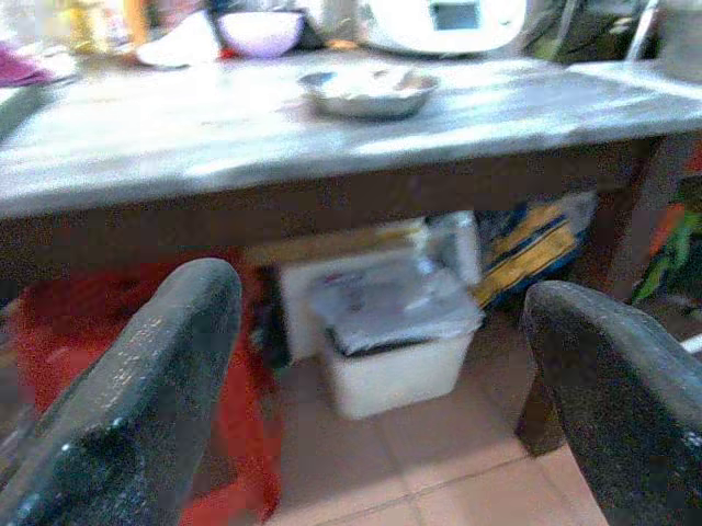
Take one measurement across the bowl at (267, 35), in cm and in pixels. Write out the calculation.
Physical size: about 13.6 cm
Opposite edges: (223, 35), (299, 35)
Size in pixels = 299 - 223 = 76 px
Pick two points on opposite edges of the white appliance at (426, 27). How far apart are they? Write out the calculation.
Physical size: about 31.1 cm
Opposite edges: (358, 27), (522, 27)
Size in pixels = 522 - 358 = 164 px
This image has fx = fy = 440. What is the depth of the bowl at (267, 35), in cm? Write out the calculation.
Depth = focal length * physical size / size in pixels = 440 * 13.6 / 76 = 78.7 cm
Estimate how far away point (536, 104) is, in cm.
51.9
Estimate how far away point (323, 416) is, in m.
1.012
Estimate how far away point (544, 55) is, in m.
1.041
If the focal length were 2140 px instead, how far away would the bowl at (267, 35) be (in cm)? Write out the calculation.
Depth = focal length * physical size / size in pixels = 2140 * 13.6 / 76 = 382.9 cm
